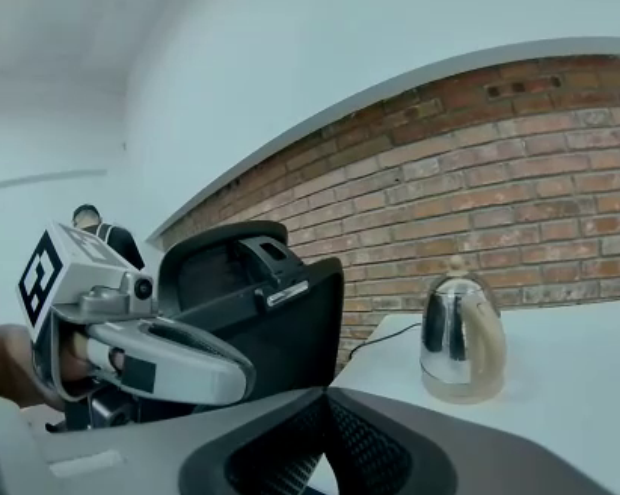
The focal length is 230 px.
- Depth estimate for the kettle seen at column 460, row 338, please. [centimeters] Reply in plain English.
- The kettle seen at column 460, row 338 has a depth from the camera of 28.7 cm.
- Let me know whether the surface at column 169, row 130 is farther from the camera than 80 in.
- No.
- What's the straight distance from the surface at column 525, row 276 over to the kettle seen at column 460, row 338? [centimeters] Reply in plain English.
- Measured in 3D, the distance from the surface at column 525, row 276 to the kettle seen at column 460, row 338 is 43.1 cm.
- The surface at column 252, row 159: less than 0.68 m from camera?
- No.
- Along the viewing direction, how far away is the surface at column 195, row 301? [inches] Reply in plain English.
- From the lens, the surface at column 195, row 301 is about 13.6 in away.
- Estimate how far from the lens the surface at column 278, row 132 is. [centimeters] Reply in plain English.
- The surface at column 278, row 132 has a depth from the camera of 75.6 cm.
